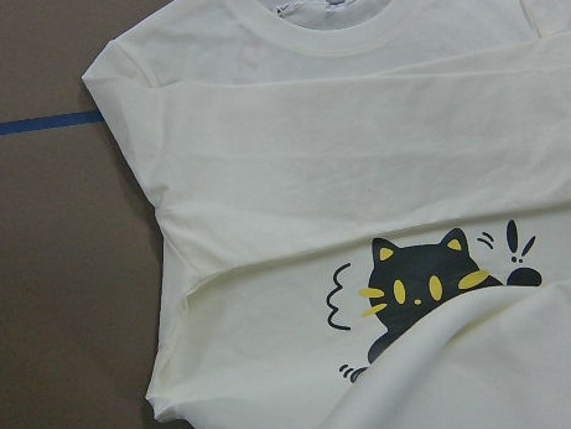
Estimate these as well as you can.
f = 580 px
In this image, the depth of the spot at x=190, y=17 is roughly 49 cm.
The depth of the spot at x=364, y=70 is 51 cm.
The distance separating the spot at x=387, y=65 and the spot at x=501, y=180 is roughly 14 cm.
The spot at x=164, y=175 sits 46 cm from the camera.
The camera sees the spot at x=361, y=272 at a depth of 47 cm.
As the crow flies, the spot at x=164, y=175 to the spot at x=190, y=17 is 14 cm.
